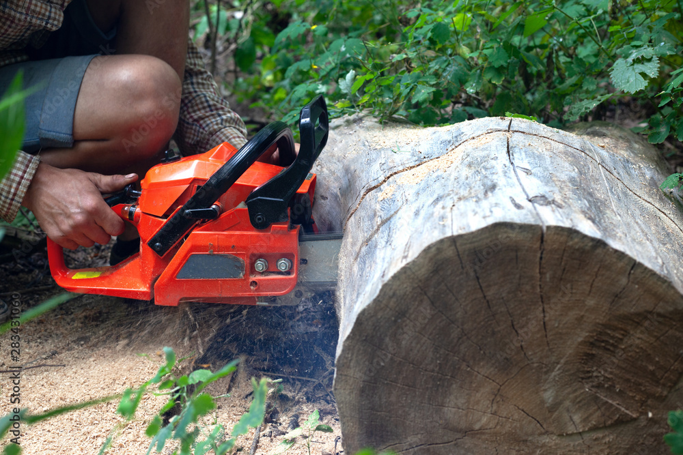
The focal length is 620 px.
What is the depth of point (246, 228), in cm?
89.8
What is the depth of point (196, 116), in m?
1.22
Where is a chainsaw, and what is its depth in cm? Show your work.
Position in the image: (223, 225)
Opposite edges: (61, 286), (313, 190)
Size in the image = √((313 - 61)² + (286 - 190)²) = 270 px
Physical size ≈ 40.0 cm
Depth = focal length · physical size / size in the image = 620 · 40.0 / 270 = 91.9 cm
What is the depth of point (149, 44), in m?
1.15
